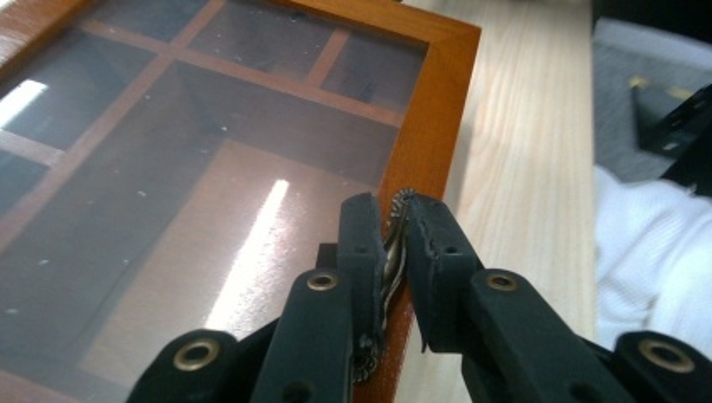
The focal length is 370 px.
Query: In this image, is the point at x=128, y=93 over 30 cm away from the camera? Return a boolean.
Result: false
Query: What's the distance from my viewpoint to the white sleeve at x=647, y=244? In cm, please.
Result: 23.8 cm
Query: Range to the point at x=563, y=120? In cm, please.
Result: 23.9 cm
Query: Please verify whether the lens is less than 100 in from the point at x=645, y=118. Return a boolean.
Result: true
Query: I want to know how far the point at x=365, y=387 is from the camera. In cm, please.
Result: 8.6 cm
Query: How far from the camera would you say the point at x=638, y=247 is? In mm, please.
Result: 238 mm
